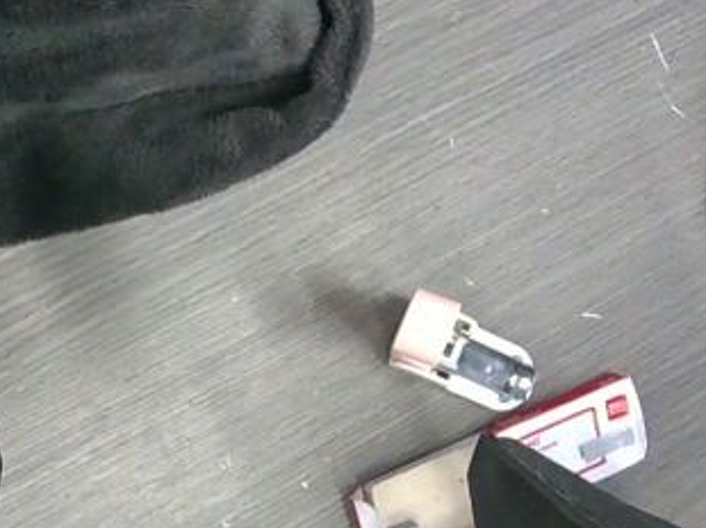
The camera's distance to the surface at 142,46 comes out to 0.22 m.
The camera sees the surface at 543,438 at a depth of 0.37 m.
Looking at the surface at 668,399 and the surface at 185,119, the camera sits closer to the surface at 185,119.
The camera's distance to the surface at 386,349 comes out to 0.35 m.
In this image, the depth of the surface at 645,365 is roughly 0.41 m.
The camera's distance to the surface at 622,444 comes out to 0.39 m.
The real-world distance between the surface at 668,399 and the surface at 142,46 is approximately 0.29 m.
